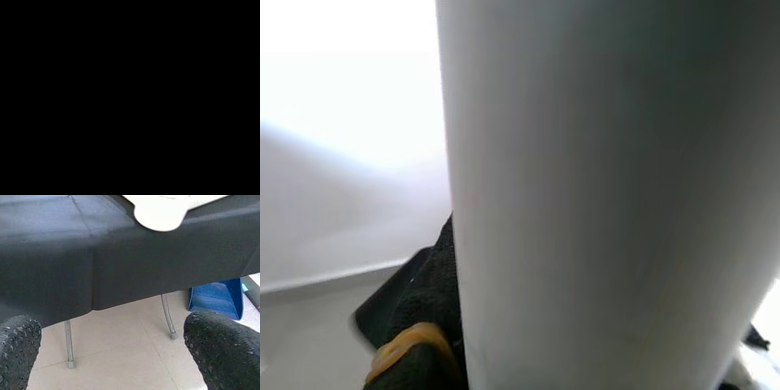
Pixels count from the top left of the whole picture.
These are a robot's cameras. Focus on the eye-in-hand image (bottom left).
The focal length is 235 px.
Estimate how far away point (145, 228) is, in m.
0.254
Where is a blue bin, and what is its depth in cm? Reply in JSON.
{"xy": [216, 296], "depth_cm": 109.5}
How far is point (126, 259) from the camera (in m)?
0.269
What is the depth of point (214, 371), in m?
0.079
